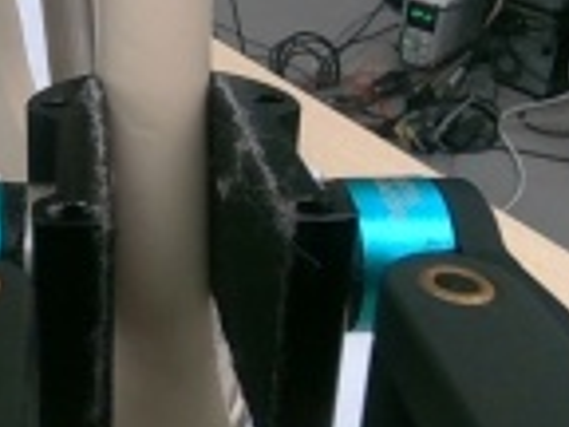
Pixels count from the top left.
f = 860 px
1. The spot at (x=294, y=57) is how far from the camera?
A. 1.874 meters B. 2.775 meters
A.
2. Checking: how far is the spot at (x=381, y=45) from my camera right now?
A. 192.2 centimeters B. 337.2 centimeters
A.
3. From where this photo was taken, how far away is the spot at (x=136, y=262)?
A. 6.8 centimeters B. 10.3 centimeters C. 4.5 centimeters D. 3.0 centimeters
B.
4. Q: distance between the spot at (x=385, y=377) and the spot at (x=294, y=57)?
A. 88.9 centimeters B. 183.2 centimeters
B.
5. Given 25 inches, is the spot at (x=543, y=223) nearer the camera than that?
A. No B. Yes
A.
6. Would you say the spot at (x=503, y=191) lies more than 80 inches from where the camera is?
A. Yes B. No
B.
